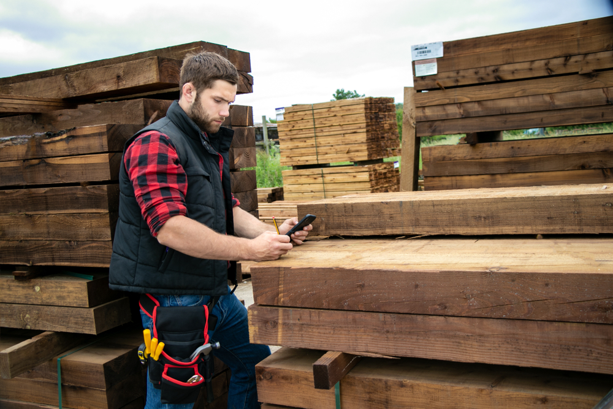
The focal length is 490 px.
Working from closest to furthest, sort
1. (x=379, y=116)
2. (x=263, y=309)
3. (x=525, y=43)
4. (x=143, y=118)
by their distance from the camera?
(x=263, y=309)
(x=143, y=118)
(x=525, y=43)
(x=379, y=116)

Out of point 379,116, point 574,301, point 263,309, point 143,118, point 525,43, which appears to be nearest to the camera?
point 574,301

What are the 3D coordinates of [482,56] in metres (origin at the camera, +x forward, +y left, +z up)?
(4.64, -1.65, 1.39)

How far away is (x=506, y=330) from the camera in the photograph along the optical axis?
1.62 m

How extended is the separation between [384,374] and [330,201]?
3.03 ft

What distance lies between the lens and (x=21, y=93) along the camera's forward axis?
343 cm

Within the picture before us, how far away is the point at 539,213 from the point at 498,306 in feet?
2.02

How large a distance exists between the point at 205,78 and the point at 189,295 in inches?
40.0

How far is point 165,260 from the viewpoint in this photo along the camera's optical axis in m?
2.20

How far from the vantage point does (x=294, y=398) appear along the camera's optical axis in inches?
77.9

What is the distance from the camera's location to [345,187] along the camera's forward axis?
8.60 metres

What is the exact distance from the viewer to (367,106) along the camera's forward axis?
8484 millimetres

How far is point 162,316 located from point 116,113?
4.20 feet

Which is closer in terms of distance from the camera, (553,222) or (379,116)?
(553,222)

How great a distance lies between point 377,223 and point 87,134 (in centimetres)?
166

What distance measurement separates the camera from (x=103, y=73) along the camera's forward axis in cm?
303

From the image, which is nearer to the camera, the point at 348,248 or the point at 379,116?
the point at 348,248

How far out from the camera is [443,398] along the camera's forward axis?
1752mm

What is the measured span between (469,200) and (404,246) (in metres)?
0.34

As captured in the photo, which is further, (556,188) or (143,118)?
(143,118)

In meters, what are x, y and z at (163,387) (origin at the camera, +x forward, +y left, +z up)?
(2.20, 0.63, -0.81)

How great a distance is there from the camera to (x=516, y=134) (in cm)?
3038

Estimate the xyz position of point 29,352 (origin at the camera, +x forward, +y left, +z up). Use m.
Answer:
(2.73, 1.53, -0.81)
